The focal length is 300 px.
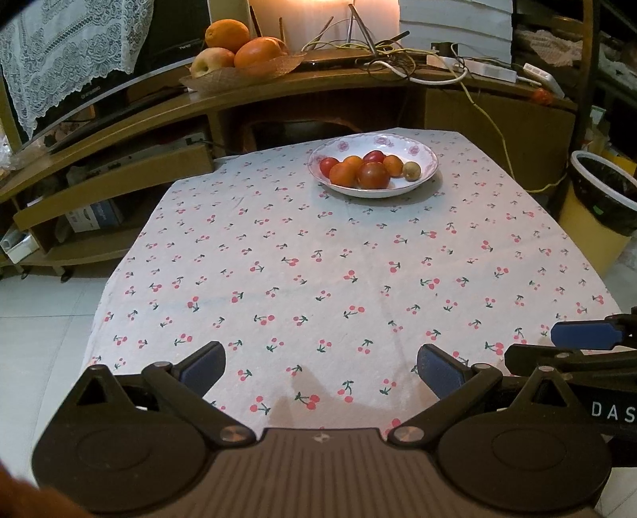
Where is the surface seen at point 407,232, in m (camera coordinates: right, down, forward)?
(0.098, -0.048, 0.324)

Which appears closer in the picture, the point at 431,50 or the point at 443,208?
the point at 443,208

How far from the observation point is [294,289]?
28.3 centimetres

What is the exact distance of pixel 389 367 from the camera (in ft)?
0.713

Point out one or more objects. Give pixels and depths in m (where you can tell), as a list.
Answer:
- cherry-print tablecloth (319, 271): 0.298 m
- white floral bowl (422, 154): 0.397 m
- woven tray (239, 74): 0.389 m
- yellow bin (597, 211)
- pale round fruit (411, 170): 0.366 m
- monitor (174, 30)

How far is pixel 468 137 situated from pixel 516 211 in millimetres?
288

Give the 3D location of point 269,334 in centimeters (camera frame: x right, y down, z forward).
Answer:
(-4.4, 5.1, 25.0)

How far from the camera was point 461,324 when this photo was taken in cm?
23.3

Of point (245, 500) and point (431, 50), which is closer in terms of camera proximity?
point (245, 500)

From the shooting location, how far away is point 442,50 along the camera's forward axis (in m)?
0.528

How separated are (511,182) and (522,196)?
0.126ft

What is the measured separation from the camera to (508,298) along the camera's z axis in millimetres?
242

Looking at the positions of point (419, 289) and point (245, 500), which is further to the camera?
point (419, 289)

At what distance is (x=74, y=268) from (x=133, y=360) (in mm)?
867

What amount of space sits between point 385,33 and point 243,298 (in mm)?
842

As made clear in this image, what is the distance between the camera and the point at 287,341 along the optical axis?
0.243 metres

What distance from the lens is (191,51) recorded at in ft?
1.643

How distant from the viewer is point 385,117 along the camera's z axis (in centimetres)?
57.3
